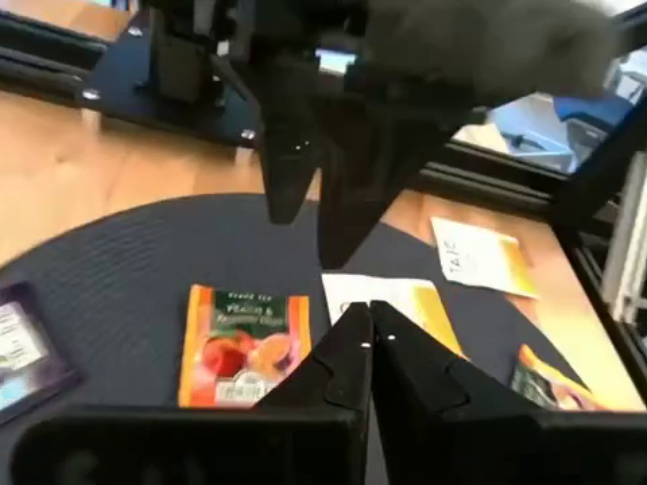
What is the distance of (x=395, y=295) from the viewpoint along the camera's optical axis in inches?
11.25

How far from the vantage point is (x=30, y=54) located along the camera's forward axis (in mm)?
320

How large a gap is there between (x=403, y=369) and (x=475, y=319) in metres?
0.244

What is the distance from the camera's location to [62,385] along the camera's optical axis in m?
0.190

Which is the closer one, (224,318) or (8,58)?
(224,318)

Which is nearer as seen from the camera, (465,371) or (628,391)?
(465,371)

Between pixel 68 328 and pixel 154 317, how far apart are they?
3.9cm

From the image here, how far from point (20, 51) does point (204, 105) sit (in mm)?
138

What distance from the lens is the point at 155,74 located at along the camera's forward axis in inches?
12.05

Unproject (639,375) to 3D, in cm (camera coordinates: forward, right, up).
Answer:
(31.7, 23.4, -9.8)

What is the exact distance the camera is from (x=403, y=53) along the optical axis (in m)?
0.086

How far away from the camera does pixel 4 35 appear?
327mm

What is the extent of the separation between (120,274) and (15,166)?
4.15 inches

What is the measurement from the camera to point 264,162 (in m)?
0.201

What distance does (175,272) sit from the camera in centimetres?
24.8

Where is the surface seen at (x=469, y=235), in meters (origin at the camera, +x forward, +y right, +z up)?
(0.362, 0.122, 0.006)

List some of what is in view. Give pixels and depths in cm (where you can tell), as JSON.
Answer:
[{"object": "white sachet", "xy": [396, 299]}, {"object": "peach sachet", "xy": [244, 348], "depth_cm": 22.5}]

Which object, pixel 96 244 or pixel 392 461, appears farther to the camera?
pixel 96 244
